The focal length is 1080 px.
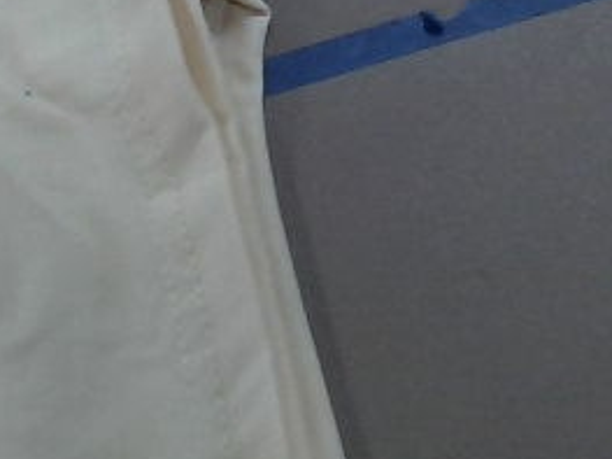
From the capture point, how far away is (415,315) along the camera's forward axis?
218mm

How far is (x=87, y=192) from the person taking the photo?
0.240 m

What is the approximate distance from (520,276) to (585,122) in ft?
0.123

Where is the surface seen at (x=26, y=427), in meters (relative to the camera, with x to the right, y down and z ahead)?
(-0.056, 0.040, 0.222)

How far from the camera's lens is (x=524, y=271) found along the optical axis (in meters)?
0.217

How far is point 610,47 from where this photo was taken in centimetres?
23.3

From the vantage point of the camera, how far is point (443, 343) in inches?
8.47

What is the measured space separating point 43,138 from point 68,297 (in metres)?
0.038

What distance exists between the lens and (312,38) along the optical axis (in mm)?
248

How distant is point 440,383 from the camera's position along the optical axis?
0.212 metres

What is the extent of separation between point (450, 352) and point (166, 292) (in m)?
0.061

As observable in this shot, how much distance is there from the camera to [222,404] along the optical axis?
217 millimetres

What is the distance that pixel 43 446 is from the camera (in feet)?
0.723

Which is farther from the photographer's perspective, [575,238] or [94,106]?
[94,106]

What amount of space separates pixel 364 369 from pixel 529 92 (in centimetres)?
7.1

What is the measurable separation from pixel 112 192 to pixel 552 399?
0.104 meters

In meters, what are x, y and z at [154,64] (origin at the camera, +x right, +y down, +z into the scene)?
(-0.034, -0.037, 0.239)

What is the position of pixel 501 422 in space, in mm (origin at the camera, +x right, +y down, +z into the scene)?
(38, 37, 207)
